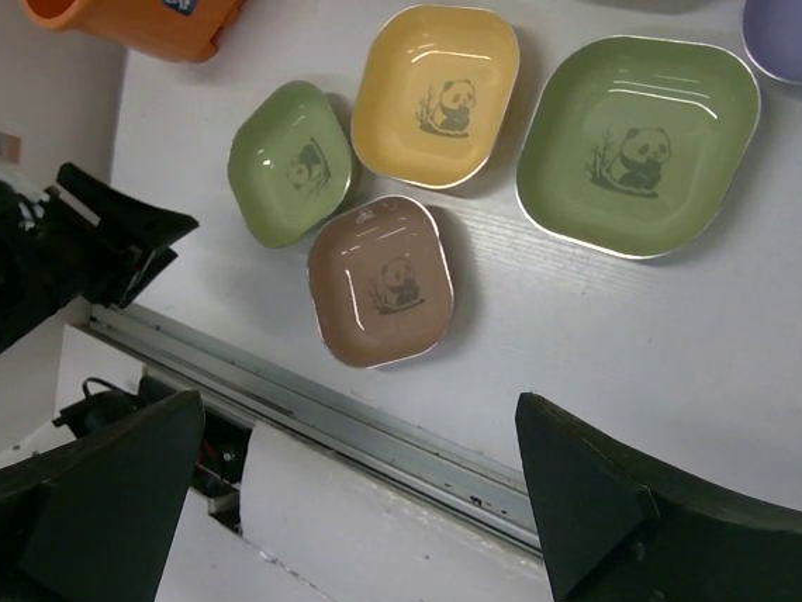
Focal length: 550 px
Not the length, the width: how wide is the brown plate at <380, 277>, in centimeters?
About 13.0 centimeters.
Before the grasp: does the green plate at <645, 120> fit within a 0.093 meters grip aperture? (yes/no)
no
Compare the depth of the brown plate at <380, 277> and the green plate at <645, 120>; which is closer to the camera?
The green plate is in front.
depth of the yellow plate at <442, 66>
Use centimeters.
About 48.0 centimeters from the camera.
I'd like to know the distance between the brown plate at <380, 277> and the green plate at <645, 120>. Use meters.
About 0.252 meters, straight-line.
